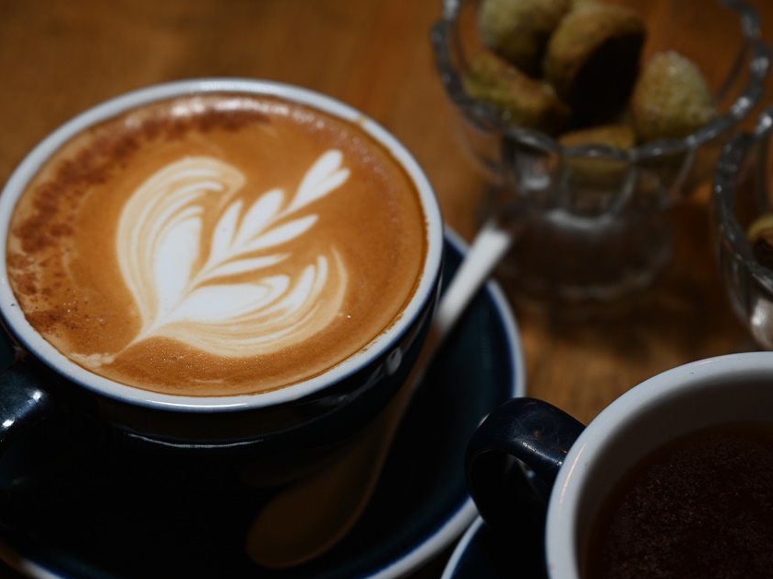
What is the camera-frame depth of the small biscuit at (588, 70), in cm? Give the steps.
Edges: (593, 2), (593, 123)
Real span across the line of sight ≈ 3.1 cm
Apparent span = 123 - 2 = 121 px
Focal length ≈ 1600 px
Depth = focal length × real span / apparent span = 1600 × 3.1 / 121 = 41.0 cm
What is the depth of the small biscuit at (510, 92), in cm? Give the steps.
Edges: (466, 69), (568, 124)
Real span across the line of sight ≈ 3.0 cm
Apparent span = √((568 - 466)² + (124 - 69)²) = 116 px
Depth = focal length × real span / apparent span = 1600 × 3.0 / 116 = 41.4 cm
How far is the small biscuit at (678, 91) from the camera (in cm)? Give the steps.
Edges: (671, 50), (671, 139)
Real span across the line of sight ≈ 2.2 cm
Apparent span = 139 - 50 = 89 px
Depth = focal length × real span / apparent span = 1600 × 2.2 / 89 = 39.6 cm
